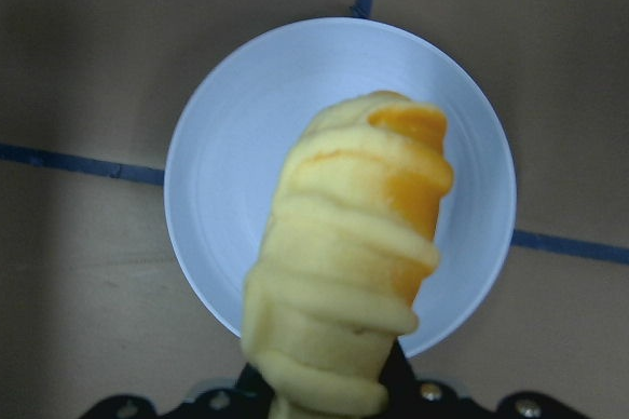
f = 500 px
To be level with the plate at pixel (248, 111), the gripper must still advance 14.3 cm.
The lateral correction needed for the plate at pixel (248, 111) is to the left.
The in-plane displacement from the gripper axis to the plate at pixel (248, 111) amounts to 3.5 cm to the left and 8.1 cm up.
